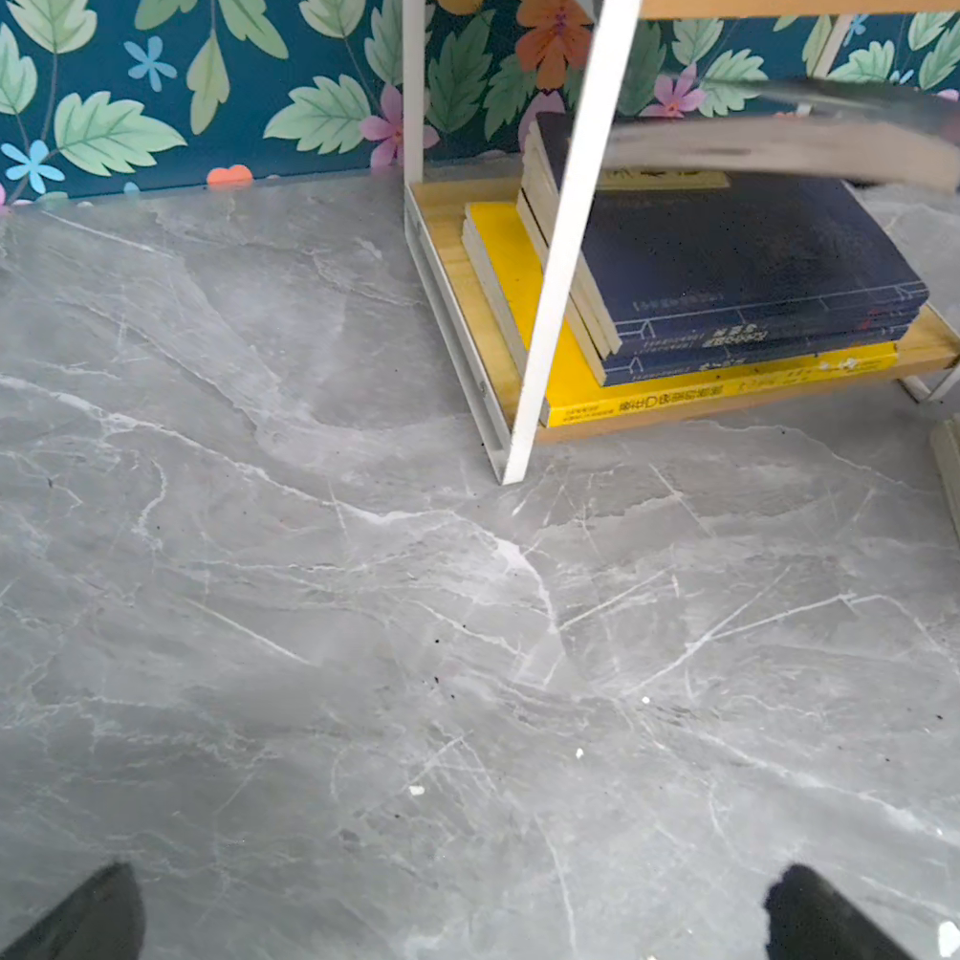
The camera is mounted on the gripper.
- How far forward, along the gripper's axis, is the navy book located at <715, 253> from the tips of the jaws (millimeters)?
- 279 mm.
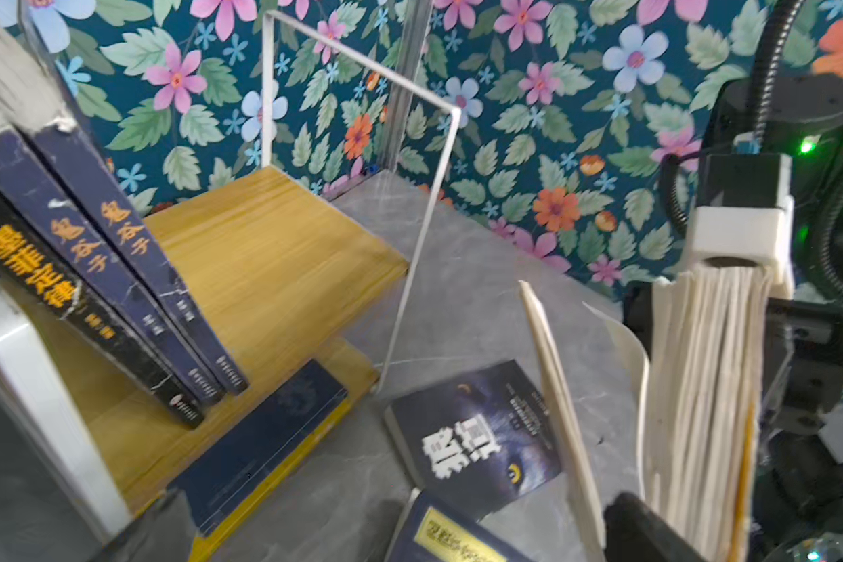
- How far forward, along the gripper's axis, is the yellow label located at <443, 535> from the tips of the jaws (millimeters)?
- 217 mm.
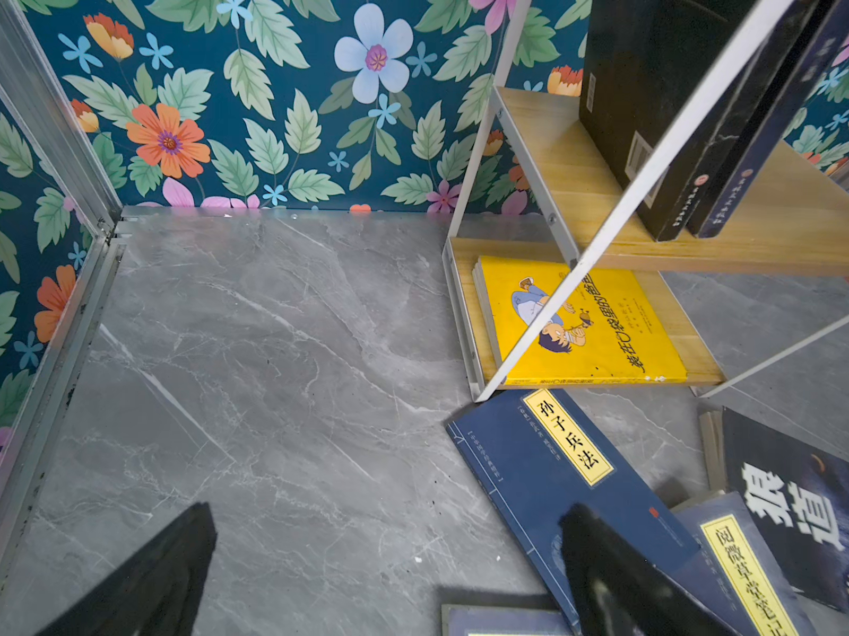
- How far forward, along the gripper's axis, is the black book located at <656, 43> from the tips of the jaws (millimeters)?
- 175 mm.
